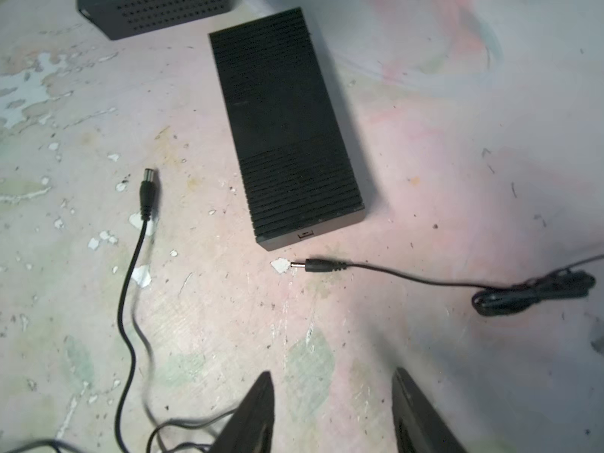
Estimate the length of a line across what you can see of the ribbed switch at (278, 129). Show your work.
Real size ≈ 6.5 cm
Endpoints: (234, 143), (334, 113)
Apparent size = √((334 - 234)² + (143 - 113)²) = 104 px
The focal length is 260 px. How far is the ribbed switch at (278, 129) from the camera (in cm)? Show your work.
Distance from the camera = focal length × real size / apparent size = 260 × 6.5 / 104 = 16.2 cm
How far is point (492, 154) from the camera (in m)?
0.18
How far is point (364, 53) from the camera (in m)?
0.20
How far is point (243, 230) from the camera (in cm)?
17.6
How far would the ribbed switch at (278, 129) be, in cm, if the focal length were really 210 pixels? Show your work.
Distance from the camera = focal length × real size / apparent size = 210 × 6.5 / 104 = 13.1 cm
